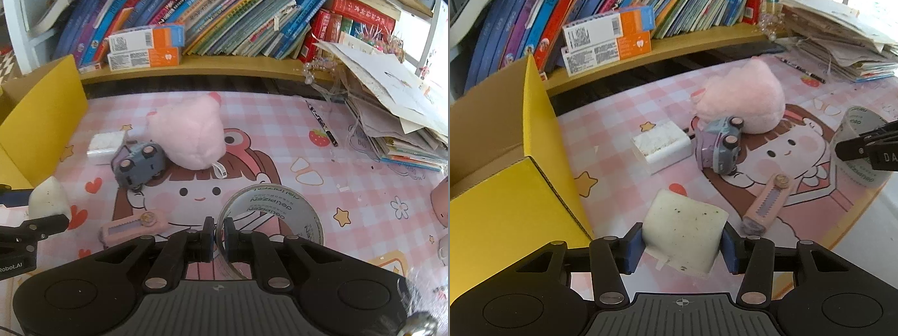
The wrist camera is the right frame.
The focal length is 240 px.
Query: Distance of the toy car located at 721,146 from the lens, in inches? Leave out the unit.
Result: 8
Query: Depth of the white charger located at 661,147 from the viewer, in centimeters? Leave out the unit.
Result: 23
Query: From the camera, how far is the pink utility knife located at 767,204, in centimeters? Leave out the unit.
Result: 20
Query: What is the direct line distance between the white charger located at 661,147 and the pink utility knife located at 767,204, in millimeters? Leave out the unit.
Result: 112
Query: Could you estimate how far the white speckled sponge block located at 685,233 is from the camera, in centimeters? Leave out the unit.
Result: 14
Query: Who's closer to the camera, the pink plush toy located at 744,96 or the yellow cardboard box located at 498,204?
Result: yellow cardboard box
